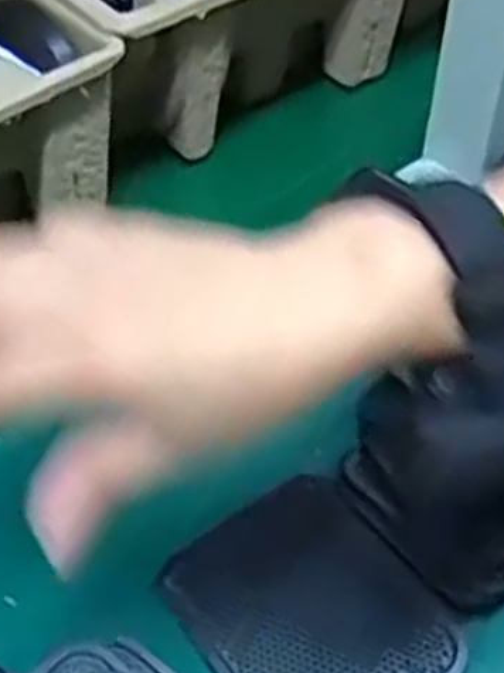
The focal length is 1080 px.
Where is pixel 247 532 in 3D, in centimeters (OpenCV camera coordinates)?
(-0.2, 7.6, 42.4)

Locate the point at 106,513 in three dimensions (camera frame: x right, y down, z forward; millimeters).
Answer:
(-45, 55, 336)

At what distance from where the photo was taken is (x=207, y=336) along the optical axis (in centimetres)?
31.6

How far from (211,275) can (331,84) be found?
0.374 metres

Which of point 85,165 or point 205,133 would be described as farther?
point 205,133

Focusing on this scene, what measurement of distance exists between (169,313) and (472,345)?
0.089 m

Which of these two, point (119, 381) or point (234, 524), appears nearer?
point (119, 381)

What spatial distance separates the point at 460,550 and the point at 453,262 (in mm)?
136

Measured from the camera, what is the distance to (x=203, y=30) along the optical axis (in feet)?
1.805

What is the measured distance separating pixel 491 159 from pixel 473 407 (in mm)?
301

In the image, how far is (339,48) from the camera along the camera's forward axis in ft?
2.134

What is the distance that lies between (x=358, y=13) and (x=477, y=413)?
384mm

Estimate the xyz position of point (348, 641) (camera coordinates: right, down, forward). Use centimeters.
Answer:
(3.5, 11.0, 39.8)

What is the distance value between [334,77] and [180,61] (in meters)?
0.148

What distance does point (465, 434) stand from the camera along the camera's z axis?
31.4 cm

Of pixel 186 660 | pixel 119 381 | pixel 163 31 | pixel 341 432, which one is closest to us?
pixel 119 381

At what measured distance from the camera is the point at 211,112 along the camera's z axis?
586 mm

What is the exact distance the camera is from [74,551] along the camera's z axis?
0.331 metres

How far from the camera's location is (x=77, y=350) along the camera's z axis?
0.310 m

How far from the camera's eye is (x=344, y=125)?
0.660m

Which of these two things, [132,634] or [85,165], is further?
[85,165]

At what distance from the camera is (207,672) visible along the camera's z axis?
0.390 metres

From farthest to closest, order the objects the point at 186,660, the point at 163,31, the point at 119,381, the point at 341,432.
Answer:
the point at 163,31
the point at 341,432
the point at 186,660
the point at 119,381
